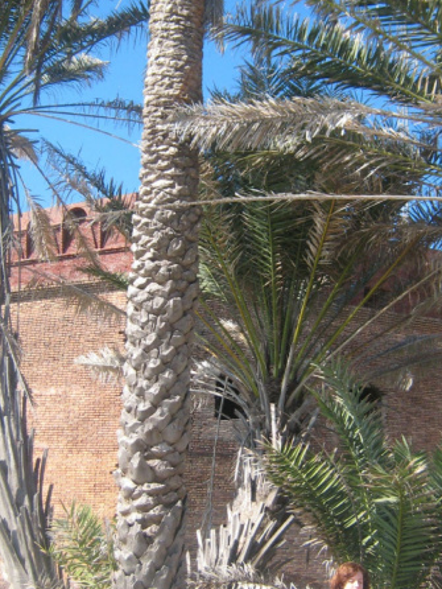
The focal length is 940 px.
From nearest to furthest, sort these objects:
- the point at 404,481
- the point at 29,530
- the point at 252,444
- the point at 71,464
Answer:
the point at 404,481, the point at 29,530, the point at 252,444, the point at 71,464

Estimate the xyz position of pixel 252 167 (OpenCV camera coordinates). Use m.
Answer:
(0.24, -0.98, 7.23)

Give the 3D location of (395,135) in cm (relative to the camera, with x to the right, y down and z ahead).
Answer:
(108, -99, 579)

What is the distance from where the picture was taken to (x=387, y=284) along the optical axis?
1141cm

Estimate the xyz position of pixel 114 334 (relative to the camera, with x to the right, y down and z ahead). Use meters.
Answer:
(-1.58, 0.60, 13.90)

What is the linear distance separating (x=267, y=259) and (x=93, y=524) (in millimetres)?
2588

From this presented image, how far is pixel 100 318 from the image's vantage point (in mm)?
14111

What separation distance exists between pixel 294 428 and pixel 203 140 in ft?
9.74

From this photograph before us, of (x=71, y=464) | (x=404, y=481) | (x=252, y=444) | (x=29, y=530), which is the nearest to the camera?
(x=404, y=481)

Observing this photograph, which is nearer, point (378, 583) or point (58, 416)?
point (378, 583)

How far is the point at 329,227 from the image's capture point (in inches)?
283

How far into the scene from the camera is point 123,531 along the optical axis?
5.42 meters

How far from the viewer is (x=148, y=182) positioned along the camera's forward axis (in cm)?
592

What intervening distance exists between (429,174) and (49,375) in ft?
29.6

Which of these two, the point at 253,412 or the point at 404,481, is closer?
the point at 404,481

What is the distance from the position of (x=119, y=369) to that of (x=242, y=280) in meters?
2.32

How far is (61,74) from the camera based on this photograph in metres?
9.20

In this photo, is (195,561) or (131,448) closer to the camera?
(131,448)

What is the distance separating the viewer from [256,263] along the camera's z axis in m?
7.76

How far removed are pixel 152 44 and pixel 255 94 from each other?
1.56 meters

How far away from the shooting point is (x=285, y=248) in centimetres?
774

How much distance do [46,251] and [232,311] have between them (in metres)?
1.66

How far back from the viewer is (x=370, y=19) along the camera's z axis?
6042 millimetres
